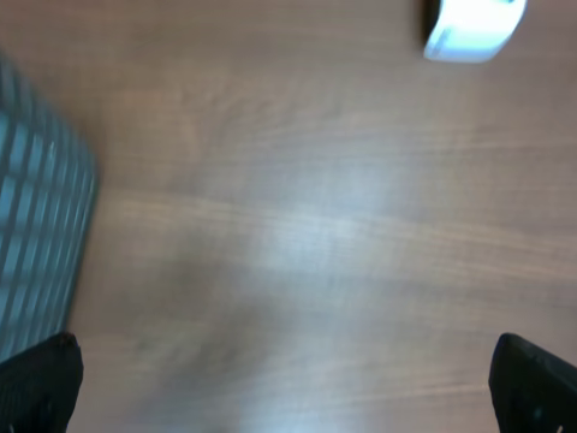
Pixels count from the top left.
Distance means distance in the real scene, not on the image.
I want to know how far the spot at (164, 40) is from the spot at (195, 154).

about 5.7 inches

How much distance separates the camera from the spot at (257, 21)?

about 18.5 inches

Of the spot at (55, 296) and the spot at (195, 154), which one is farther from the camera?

the spot at (195, 154)

